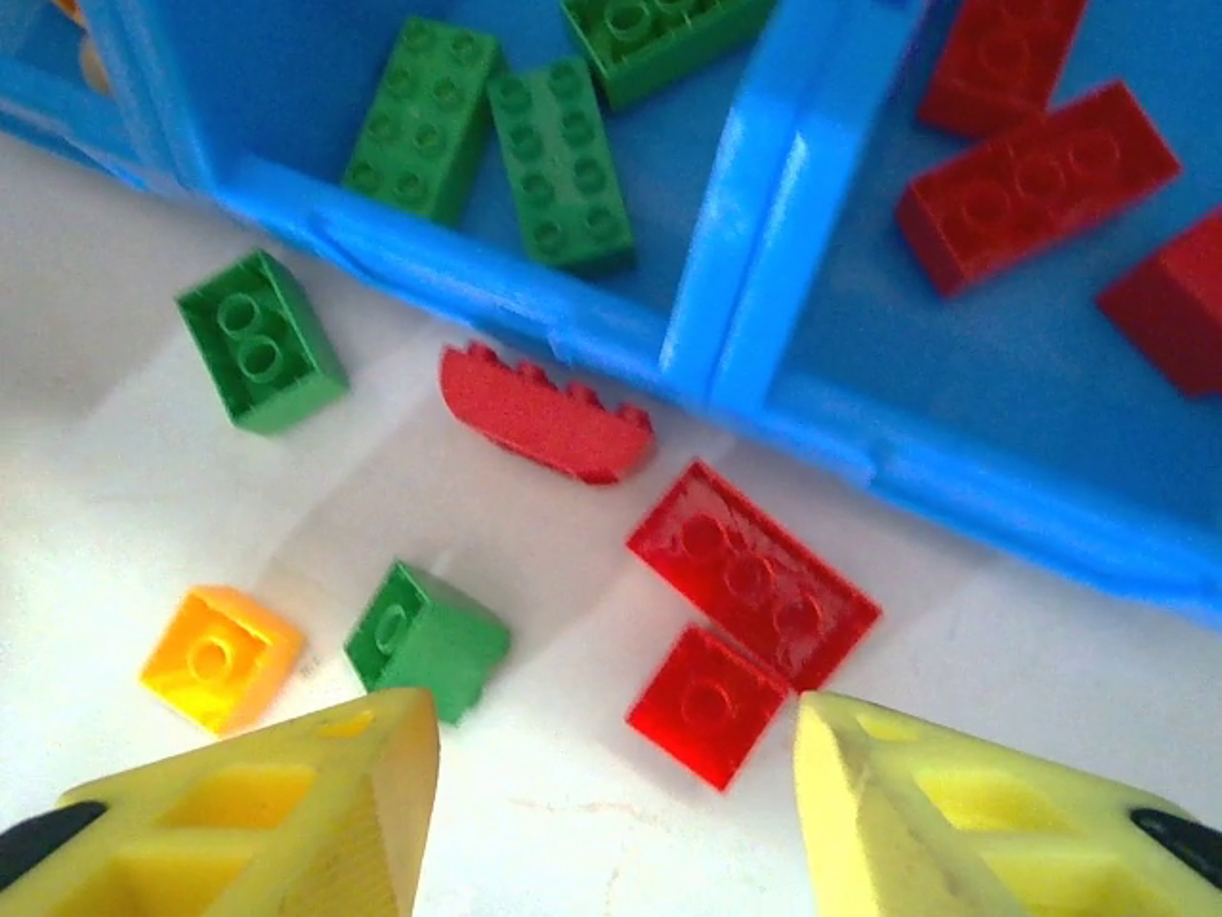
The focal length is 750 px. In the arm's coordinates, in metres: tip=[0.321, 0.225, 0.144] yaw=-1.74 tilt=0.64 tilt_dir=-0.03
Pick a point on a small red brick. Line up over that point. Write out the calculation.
Small red brick: pixel (707, 705)
Going straight down, the gripper lands at: (657, 654)
Gap right in the picture: about 0.013 m
Gap up in the picture: about -0.014 m
Picture right, in the arm's axes = (cos(yaw), sin(yaw)) = (cos(-1.74), sin(-1.74)) = (-0.168, -0.986)
Picture up, in the arm's axes = (-sin(yaw), cos(yaw)) = (0.986, -0.168)
Move = gap right * picture right + gap up * picture up = 0.013 * (-0.168, -0.986) + (-0.014) * (0.986, -0.168) = (-0.016, -0.010) m
New position = tip + move = (0.321, 0.225) + (-0.016, -0.010) = (0.305, 0.215) m
Distance to move = sqrt((-0.016)^2 + (-0.010)^2) = 0.019 m
Already lined up (within 0.02 m)? 0.019 < 0.02, so yes
